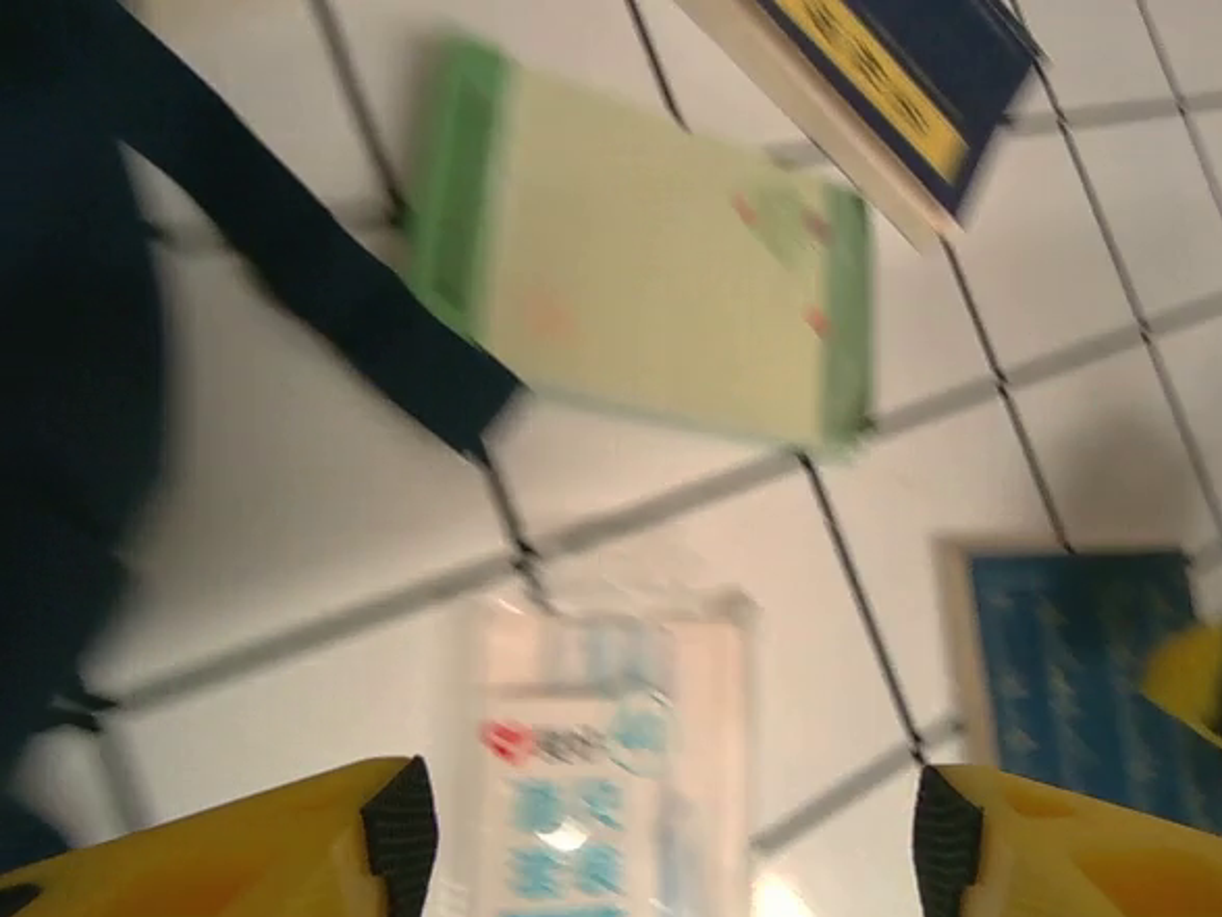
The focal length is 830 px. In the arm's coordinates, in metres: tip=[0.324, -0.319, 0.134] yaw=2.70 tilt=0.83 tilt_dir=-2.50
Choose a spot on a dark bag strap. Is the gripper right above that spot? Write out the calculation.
Dark bag strap: at (271, 271)
Where the gripper would land: (441, 754)
Offset right in the image ≈ -0.050 m
Offset up in the image ≈ 0.113 m
Image right, in the arm's axes = (cos(yaw), sin(yaw)) = (cos(2.70), sin(2.70)) = (-0.904, 0.427)
Image up, in the arm's axes = (-sin(yaw), cos(yaw)) = (-0.427, -0.904)
Move = offset right * image right + offset up * image up = -0.050 * (-0.904, 0.427) + 0.113 * (-0.427, -0.904) = (-0.003, -0.124) m
Goal = tip + move = (0.324, -0.319) + (-0.003, -0.124) = (0.321, -0.443) m
Distance to move = sqrt((-0.003)^2 + (-0.124)^2) = 0.124 m
Lined up (within 0.02 m)? 0.124 >= 0.02, so no
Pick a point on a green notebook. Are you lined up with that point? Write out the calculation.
Green notebook: at (645, 271)
Where the gripper would land: (441, 754)
Offset right in the image ≈ 0.044 m
Offset up in the image ≈ 0.131 m
Image right, in the arm's axes = (cos(yaw), sin(yaw)) = (cos(2.70), sin(2.70)) = (-0.904, 0.427)
Image up, in the arm's axes = (-sin(yaw), cos(yaw)) = (-0.427, -0.904)
Move = offset right * image right + offset up * image up = 0.044 * (-0.904, 0.427) + 0.131 * (-0.427, -0.904) = (-0.096, -0.100) m
Goal = tip + move = (0.324, -0.319) + (-0.096, -0.100) = (0.228, -0.419) m
Distance to move = sqrt((-0.096)^2 + (-0.100)^2) = 0.139 m
Lined up (within 0.02 m)? 0.139 >= 0.02, so no
